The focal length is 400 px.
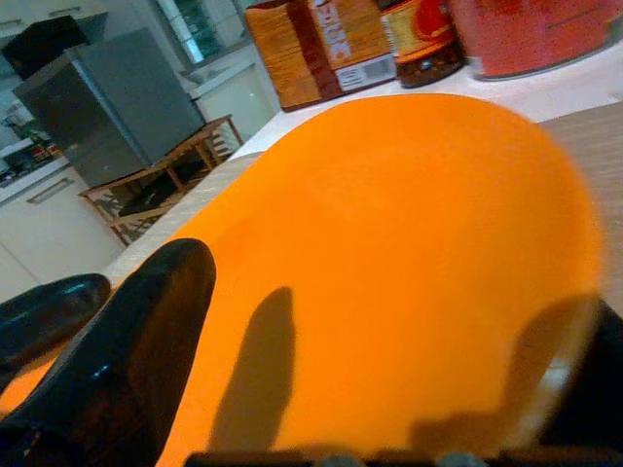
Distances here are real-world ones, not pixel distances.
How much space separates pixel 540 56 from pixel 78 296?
0.32 metres

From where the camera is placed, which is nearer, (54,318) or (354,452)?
(354,452)

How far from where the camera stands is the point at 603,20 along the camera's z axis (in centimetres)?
24.9

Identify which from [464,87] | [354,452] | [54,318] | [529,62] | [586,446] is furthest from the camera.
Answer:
[464,87]

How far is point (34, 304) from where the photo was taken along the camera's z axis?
18.5 centimetres

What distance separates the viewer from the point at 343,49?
42.3cm

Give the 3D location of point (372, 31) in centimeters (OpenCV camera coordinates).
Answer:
(6.5, -20.3, 39.9)

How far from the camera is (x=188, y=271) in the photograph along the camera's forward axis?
0.282ft

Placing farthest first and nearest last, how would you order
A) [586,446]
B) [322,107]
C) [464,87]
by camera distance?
[322,107], [464,87], [586,446]

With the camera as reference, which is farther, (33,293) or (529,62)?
(529,62)

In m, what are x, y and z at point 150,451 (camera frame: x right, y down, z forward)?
(-0.027, 0.038, 0.067)

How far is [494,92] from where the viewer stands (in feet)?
0.92

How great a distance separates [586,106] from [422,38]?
0.17 meters

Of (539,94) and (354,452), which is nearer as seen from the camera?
(354,452)

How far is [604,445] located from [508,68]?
0.28 m

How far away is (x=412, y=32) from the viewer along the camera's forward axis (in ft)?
1.11

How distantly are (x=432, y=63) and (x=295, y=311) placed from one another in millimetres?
308

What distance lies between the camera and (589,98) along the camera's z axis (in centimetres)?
21.5

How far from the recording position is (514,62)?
0.28 meters

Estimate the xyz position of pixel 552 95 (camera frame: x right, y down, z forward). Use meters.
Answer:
(0.149, -0.082, 0.237)

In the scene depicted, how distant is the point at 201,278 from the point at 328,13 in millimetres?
394

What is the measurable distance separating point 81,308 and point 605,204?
23.5cm

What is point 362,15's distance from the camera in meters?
0.39
